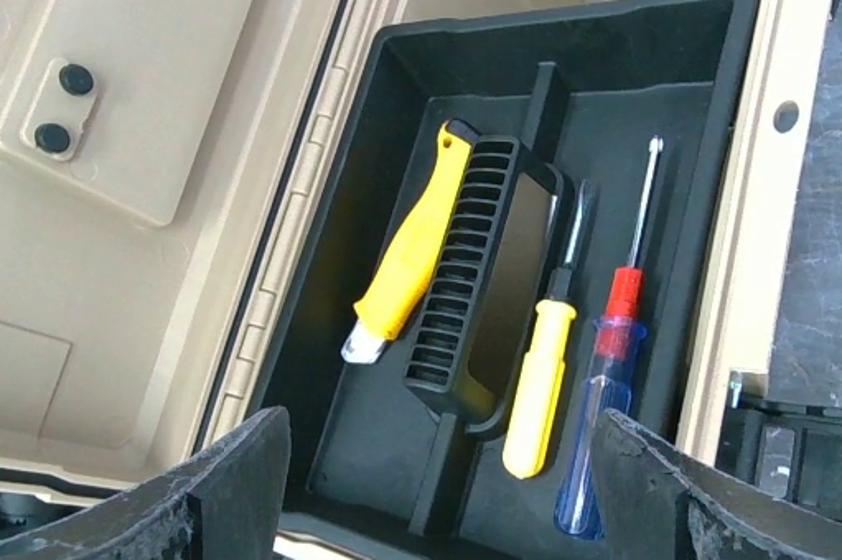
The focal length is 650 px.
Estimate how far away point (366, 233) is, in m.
0.37
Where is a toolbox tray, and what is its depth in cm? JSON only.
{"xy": [587, 81], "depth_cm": 34.0}
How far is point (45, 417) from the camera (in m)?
0.30
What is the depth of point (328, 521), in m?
0.29
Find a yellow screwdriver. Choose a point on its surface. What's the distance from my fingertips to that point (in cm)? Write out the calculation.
Where the fingertips would meet: pixel (437, 424), depth ≈ 14.9 cm
Yellow screwdriver: pixel (528, 435), depth ≈ 29.1 cm
Forward = object depth − fingertip depth = 29.1 − 14.9 = 14.2 cm
Right of the fingertips ≈ 3.9 cm
Down from the fingertips ≈ 2.2 cm
Total distance = √(forward² + right² + down²) = √(14.2² + 3.9² + 2.2²) = 14.9 cm
